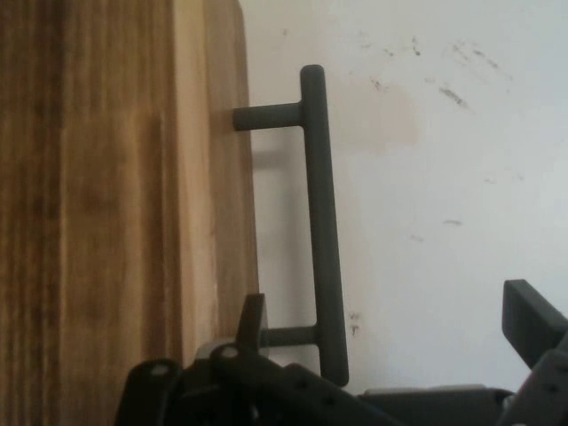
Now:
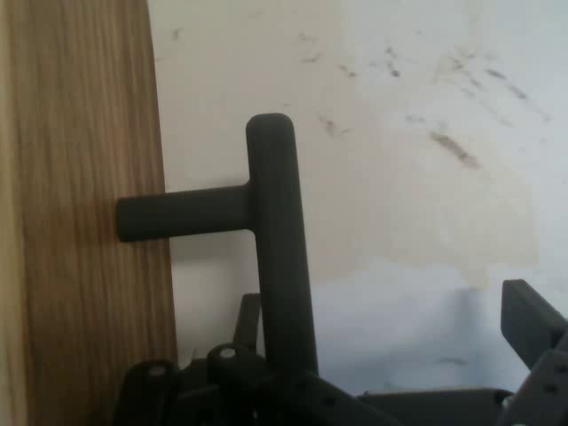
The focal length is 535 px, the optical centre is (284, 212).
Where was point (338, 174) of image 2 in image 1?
[382, 113]
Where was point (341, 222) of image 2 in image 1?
[383, 141]
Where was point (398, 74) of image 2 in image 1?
[419, 54]
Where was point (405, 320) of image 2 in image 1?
[422, 199]
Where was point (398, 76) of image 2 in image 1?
[419, 55]
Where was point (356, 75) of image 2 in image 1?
[393, 55]
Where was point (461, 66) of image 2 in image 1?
[458, 48]
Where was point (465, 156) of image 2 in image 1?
[461, 102]
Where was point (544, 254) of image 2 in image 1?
[508, 158]
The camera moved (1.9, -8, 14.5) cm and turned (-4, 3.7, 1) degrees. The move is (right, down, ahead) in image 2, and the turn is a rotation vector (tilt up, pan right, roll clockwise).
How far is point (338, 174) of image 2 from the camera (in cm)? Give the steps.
In image 1: (382, 113)
Lens distortion: small
Without the rotation = (382, 113) rotated by (4, -3.7, -1) degrees = (346, 74)
Parallax in y = 74 - 174 = -100 px
Pixels from centre = 74 - 212 = -138 px
Depth = (focal length * move down - pixels from centre * move ahead) / parallax = (535 * (-8) - (-138) * 14.5) / (-100) = (-4280 - (-2001)) / (-100) = -2279 / (-100) = 22.8 cm
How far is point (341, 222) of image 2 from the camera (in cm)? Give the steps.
In image 1: (383, 141)
Lens distortion: small
Without the rotation = (383, 141) rotated by (4, -3.7, -1) degrees = (347, 102)
Parallax in y = 102 - 222 = -120 px
Pixels from centre = 102 - 212 = -110 px
Depth = (focal length * move down - pixels from centre * move ahead) / parallax = (535 * (-8) - (-110) * 14.5) / (-120) = (-4280 - (-1595)) / (-120) = -2685 / (-120) = 22.4 cm
